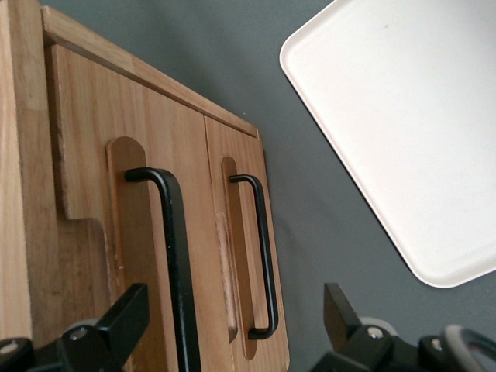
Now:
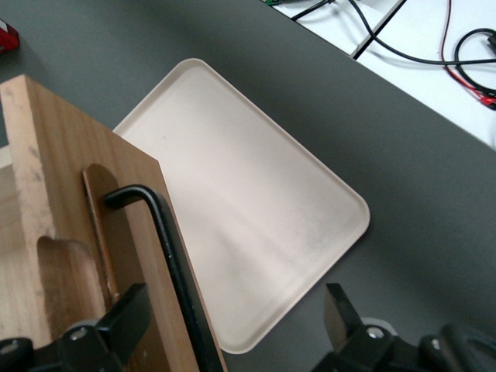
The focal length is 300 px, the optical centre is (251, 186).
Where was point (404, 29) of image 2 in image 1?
out of view
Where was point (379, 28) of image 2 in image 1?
out of view
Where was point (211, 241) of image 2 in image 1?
[425, 162]
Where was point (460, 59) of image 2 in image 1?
out of view
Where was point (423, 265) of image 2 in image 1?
out of view
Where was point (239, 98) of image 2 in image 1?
out of view
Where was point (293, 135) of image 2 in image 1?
out of view
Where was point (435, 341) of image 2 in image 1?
on the gripper
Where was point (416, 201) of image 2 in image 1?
out of view
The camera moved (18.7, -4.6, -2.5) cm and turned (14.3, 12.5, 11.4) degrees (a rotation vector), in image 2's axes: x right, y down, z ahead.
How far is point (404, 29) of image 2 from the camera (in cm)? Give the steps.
In image 1: out of view, so can't triangulate
Depth by eye: about 44.3 cm
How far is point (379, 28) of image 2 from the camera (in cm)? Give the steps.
In image 1: out of view, so can't triangulate
Depth by eye: about 45.1 cm
